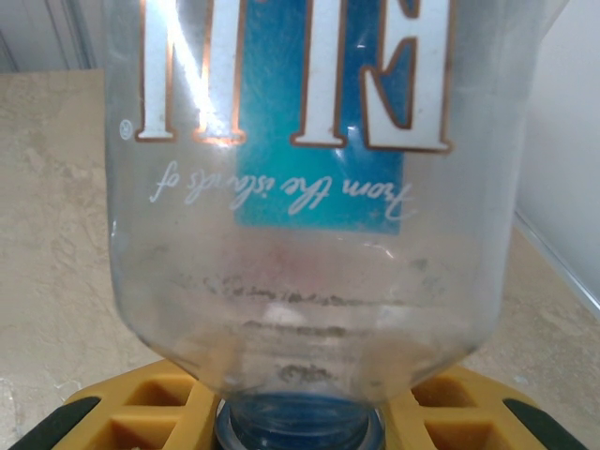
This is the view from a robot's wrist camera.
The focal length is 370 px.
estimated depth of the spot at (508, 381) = 38.3 cm
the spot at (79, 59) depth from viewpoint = 62.6 cm
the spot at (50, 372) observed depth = 31.5 cm
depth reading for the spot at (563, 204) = 56.0 cm
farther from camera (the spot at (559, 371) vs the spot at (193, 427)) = the spot at (559, 371)
